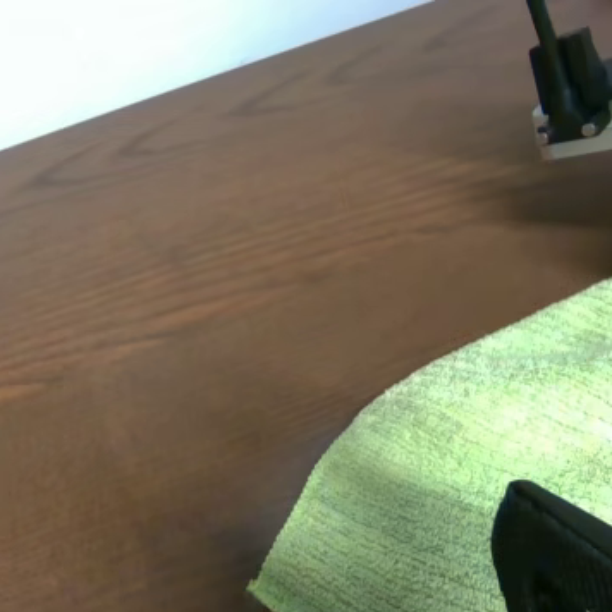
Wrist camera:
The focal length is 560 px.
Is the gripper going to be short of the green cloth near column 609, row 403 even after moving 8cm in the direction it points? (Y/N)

Y

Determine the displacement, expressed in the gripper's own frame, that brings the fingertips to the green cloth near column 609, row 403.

right 16.1cm; down 6.7cm; forward 12.4cm

